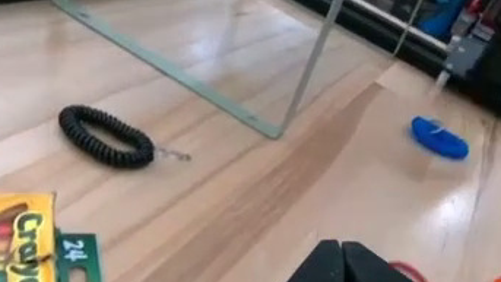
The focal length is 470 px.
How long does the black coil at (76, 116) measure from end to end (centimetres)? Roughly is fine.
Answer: 6 cm
